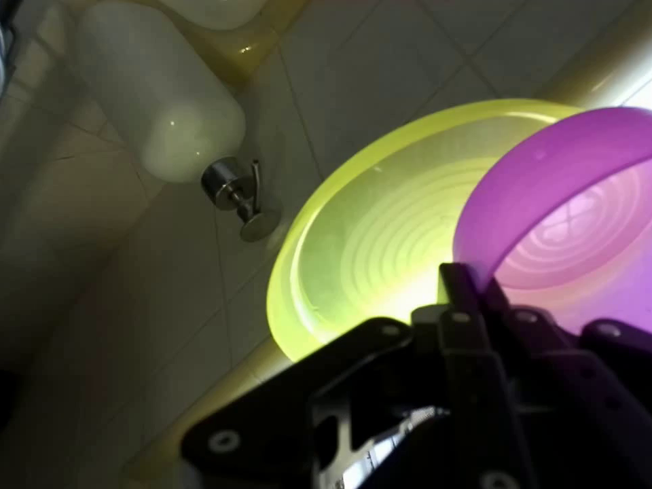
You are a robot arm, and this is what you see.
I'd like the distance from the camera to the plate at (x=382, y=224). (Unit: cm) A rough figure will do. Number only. 22
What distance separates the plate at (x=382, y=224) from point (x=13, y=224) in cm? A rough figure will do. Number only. 43
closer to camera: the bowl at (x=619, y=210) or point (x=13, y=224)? bowl at (x=619, y=210)
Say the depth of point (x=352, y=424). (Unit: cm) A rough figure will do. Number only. 12
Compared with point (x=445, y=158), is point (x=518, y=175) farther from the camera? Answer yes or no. No
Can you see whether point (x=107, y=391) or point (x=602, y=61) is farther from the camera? point (x=107, y=391)
